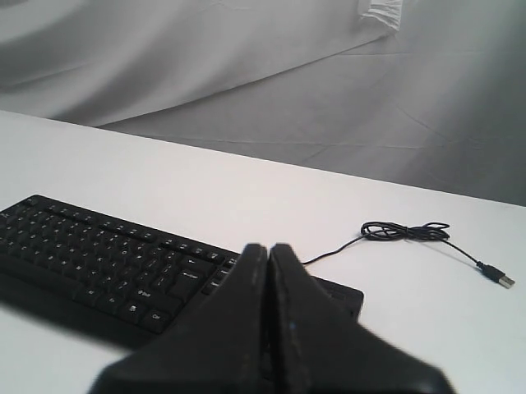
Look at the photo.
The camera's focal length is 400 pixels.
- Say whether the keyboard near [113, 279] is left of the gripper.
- Yes.
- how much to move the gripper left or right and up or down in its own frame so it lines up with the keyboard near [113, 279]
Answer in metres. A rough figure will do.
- Left: 0.14 m / down: 0.15 m.
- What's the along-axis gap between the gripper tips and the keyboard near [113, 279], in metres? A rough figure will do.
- 0.24 m.
